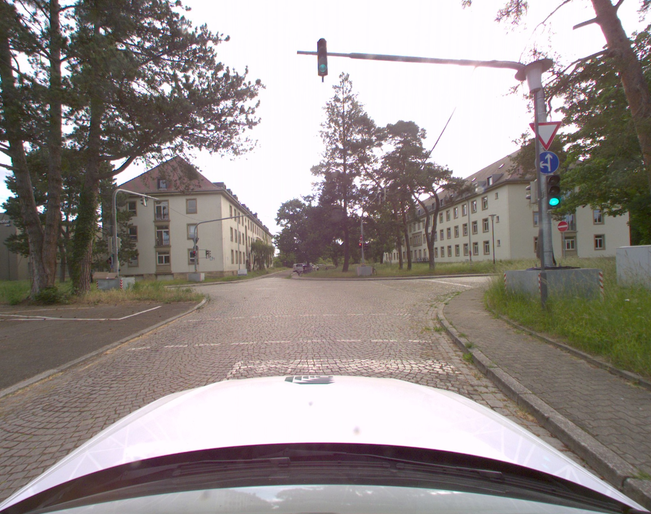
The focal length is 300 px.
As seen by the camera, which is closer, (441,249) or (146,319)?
(146,319)

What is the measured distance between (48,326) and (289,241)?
45549mm

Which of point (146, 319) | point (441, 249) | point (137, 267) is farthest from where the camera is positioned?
point (441, 249)

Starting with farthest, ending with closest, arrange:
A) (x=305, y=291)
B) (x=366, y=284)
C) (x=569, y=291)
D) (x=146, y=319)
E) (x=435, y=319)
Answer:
(x=366, y=284) → (x=305, y=291) → (x=146, y=319) → (x=435, y=319) → (x=569, y=291)

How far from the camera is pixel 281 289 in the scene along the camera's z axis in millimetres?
18174

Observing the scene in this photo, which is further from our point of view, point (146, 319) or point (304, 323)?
point (146, 319)

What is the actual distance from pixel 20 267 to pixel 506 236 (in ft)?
225

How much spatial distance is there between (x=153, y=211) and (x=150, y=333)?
38.3 meters

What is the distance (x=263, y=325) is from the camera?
738cm

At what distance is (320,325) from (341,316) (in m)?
1.39

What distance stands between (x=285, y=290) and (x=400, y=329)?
1148 cm

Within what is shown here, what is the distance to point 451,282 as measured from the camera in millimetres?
20494

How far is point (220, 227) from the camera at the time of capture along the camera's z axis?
40.0 meters

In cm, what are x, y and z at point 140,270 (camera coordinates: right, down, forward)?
(-2572, 188, 3892)

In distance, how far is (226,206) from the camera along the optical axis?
42.6 meters

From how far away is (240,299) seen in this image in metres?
13.5

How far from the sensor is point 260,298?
1327 cm

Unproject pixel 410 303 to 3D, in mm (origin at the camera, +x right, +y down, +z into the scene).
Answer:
(2986, 1682, 10862)

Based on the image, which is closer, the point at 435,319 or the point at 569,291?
the point at 569,291

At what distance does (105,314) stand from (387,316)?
30.4ft

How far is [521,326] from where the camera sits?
20.3ft

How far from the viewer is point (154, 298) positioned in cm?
1262

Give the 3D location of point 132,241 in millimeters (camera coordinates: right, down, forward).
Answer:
(-26806, -2045, 38937)
